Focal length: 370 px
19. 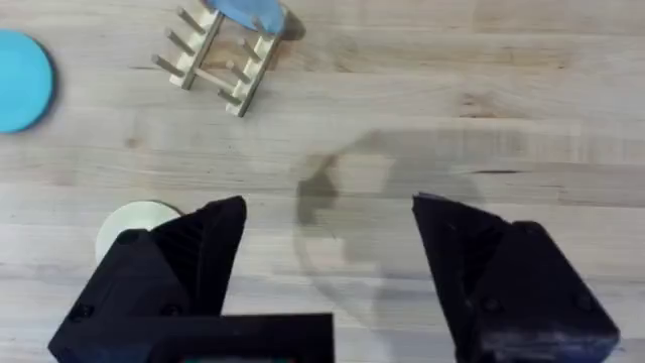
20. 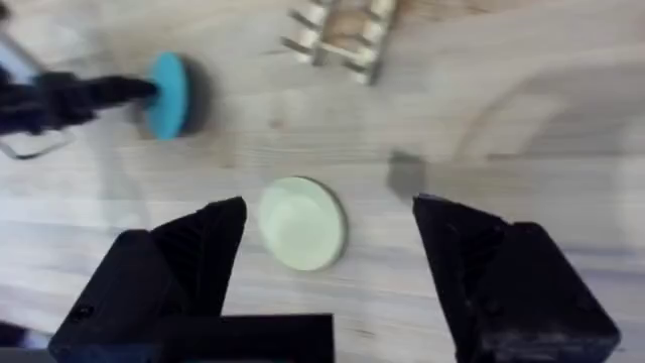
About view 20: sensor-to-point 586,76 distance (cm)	32.1
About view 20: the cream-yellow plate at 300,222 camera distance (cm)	45.2
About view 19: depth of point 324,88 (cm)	40.6
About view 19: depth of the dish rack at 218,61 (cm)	41.0
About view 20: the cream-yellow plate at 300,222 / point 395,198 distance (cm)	12.2
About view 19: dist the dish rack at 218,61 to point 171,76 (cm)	5.2
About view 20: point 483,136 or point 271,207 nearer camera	point 483,136
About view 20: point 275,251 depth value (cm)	47.3
